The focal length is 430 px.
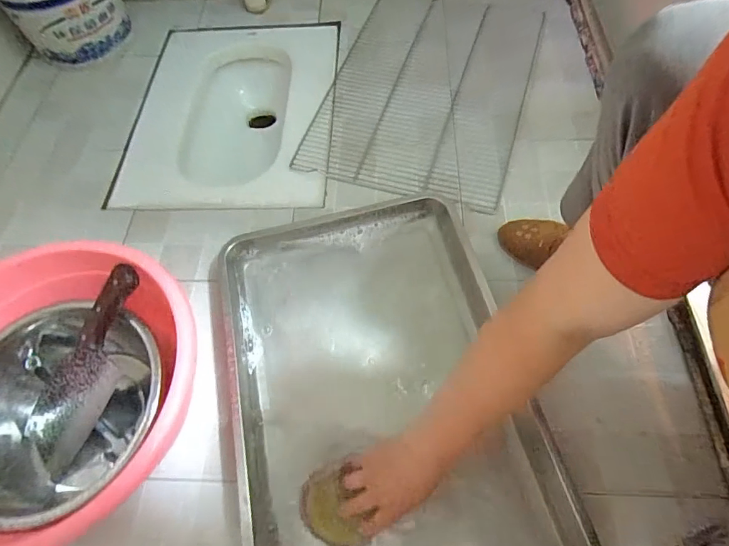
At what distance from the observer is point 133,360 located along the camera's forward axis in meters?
0.648

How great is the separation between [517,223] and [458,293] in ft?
0.529

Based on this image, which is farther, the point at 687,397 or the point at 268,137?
the point at 268,137

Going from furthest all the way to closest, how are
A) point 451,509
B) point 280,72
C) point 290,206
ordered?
point 280,72
point 290,206
point 451,509

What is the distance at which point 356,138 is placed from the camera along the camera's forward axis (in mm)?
870

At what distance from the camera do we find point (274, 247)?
2.315 feet

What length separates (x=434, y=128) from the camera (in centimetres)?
84.9

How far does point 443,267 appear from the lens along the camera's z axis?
0.685 m

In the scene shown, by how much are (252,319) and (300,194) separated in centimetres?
26.5

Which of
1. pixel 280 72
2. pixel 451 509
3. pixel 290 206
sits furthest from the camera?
pixel 280 72

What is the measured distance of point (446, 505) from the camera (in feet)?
1.746

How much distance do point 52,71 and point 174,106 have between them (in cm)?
27.8

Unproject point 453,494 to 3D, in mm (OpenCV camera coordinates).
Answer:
(111, 276, 536)

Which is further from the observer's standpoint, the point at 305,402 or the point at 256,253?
the point at 256,253

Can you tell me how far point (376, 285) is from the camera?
68.1cm

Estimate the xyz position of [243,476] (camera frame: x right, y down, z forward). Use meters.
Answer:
(-0.152, 0.257, 0.543)

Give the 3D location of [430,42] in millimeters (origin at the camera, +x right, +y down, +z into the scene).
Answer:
(164, -572, 1066)

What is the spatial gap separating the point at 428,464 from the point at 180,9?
117.8 centimetres

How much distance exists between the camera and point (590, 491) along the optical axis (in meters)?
0.536

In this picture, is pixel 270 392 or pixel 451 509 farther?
pixel 270 392

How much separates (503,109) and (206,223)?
0.628m

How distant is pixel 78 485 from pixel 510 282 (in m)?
0.669

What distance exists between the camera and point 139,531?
544 millimetres
